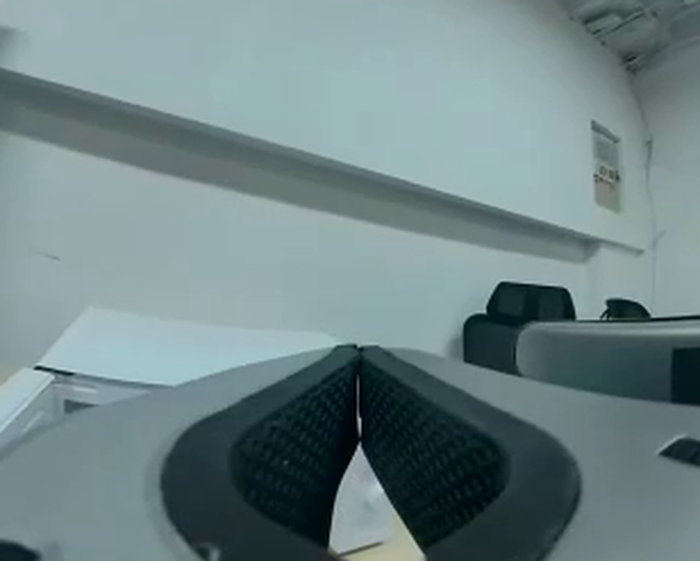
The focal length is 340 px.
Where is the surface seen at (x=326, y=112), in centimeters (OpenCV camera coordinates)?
(-8.2, -55.1, 103.3)

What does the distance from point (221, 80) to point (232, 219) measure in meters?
0.453

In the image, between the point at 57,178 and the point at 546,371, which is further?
the point at 57,178

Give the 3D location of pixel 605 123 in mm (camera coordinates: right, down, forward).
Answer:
(1752, -955, 1816)

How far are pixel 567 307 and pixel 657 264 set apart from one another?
1.748m

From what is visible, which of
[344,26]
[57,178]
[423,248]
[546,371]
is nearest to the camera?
[546,371]

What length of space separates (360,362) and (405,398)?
0.86 inches

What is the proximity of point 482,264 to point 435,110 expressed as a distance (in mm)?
739

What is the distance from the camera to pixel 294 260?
119.5cm

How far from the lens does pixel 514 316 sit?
1297 mm

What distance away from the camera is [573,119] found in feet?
5.354

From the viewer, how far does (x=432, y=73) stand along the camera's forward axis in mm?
1190

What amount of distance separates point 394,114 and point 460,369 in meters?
1.217

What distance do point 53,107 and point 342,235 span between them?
109.5 centimetres

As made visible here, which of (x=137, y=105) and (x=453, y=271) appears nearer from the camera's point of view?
(x=137, y=105)

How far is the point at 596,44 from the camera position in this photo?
5.900 feet

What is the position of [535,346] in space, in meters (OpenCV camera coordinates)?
(0.065, 0.026, 0.117)

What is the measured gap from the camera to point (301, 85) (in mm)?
986

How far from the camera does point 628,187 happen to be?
1977 millimetres

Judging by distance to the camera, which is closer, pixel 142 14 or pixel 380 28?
pixel 142 14

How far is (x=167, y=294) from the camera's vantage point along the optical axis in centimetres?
104.7

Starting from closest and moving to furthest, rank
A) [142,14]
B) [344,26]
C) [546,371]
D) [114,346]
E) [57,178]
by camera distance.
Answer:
[546,371], [114,346], [142,14], [57,178], [344,26]

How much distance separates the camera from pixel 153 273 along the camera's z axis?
1.023 m
